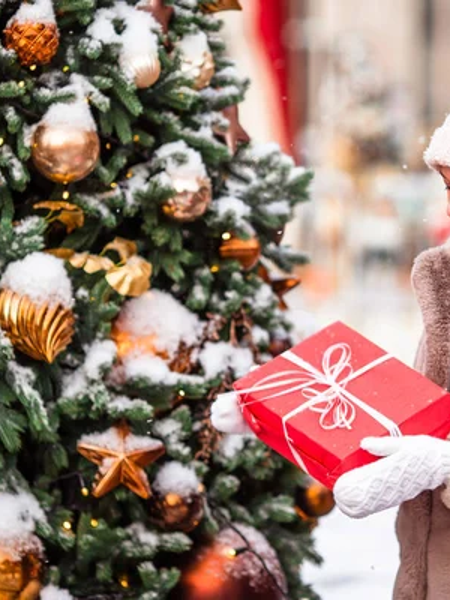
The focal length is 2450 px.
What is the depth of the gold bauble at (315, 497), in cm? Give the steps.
Endpoints: (295, 502), (334, 502)
Actual size ≈ 8.4 cm
Apparent size = 334 - 295 = 39 px
Distance = focal length × actual size / apparent size = 2450 × 8.4 / 39 = 527.7 cm
